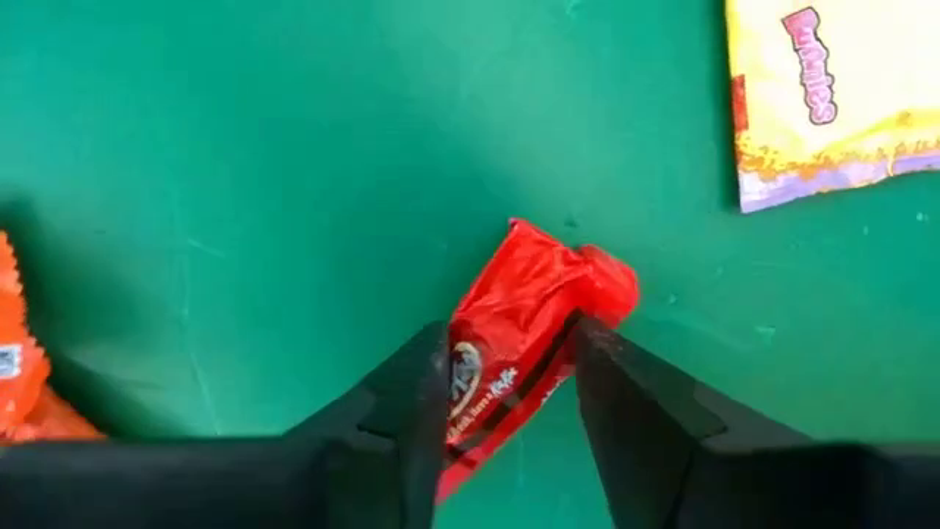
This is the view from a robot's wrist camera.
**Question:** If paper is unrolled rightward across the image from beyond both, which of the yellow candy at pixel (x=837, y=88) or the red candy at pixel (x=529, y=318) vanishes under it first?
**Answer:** The red candy.

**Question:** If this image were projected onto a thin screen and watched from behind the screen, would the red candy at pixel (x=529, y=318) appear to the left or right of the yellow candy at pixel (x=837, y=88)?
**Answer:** Right.

